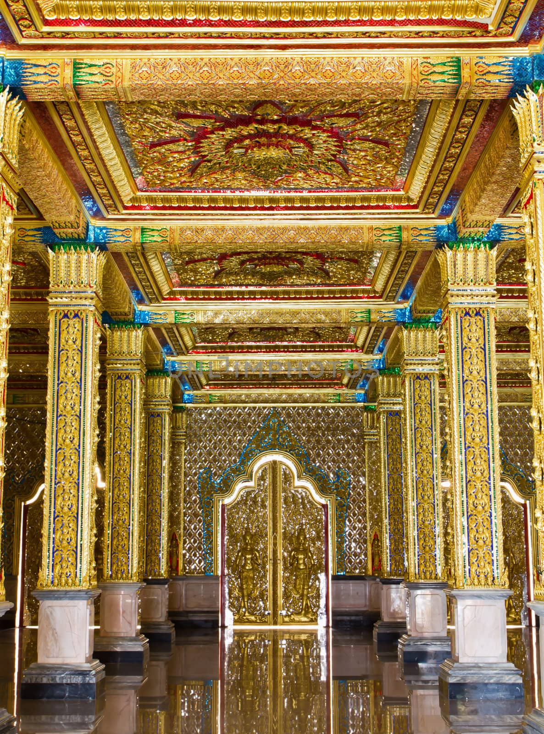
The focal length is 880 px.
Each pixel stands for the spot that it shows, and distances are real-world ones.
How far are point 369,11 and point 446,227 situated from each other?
3472 millimetres

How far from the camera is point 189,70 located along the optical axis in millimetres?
5676

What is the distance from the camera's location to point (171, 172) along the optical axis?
7684mm

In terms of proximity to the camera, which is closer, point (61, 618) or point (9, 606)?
point (9, 606)

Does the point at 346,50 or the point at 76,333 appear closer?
the point at 346,50

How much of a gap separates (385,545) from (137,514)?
4.47 meters

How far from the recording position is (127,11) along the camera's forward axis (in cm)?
532

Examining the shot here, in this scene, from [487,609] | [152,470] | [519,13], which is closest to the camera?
[519,13]

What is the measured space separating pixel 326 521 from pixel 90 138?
1110cm

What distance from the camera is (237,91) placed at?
5.76 m

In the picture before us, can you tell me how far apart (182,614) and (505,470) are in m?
6.55

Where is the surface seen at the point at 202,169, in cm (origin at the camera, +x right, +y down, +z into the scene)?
(-60, -172, 762)

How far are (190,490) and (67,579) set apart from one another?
8.84m

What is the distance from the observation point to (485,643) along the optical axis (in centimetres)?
761

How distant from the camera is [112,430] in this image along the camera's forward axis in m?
10.8

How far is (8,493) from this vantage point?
16.5 m

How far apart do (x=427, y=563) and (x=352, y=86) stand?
6.55 meters

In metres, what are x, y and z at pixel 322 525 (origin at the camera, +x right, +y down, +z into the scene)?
(0.95, 2.99, 16.53)

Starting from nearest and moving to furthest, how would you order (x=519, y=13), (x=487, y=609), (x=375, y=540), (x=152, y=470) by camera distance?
1. (x=519, y=13)
2. (x=487, y=609)
3. (x=152, y=470)
4. (x=375, y=540)

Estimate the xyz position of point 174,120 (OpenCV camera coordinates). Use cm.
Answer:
(-75, -189, 672)

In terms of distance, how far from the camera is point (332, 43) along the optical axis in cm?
561

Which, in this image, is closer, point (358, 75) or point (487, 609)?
point (358, 75)

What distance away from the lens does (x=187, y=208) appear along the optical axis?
8.37 meters
